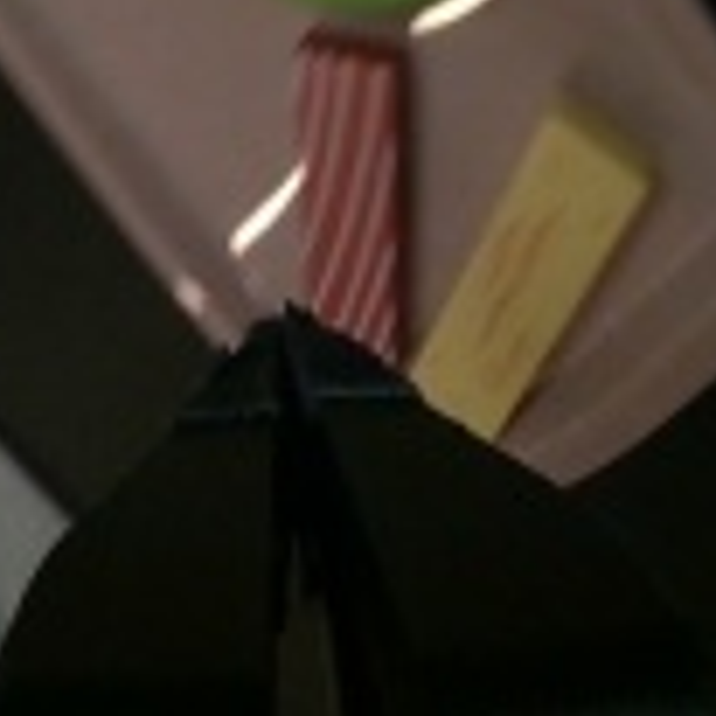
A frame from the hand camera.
Tell which is farther away: the pink tray located at (x=698, y=191) or point (x=45, y=663).
Answer: the pink tray located at (x=698, y=191)
Which object, point (x=3, y=114) or point (x=455, y=510), has more distance to the camera?
Answer: point (x=3, y=114)
how far is point (x=455, y=358) from point (x=594, y=427) in real life
Roughly is fine. Write numbers in words.
Answer: four centimetres
